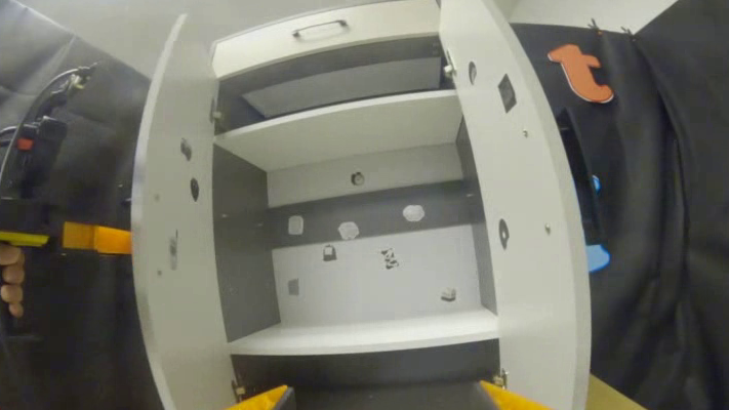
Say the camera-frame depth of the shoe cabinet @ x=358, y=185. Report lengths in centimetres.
About 76.2 centimetres from the camera.
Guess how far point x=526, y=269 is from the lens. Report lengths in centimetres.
Roughly 29.5 centimetres from the viewpoint.
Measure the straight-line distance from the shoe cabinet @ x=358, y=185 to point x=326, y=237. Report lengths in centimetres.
That's roughly 15.7 centimetres.
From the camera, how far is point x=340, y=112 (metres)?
I'd estimate 0.546 metres.
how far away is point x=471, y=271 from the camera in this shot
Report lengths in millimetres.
Estimated at 675 millimetres.
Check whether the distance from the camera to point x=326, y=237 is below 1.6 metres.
Yes
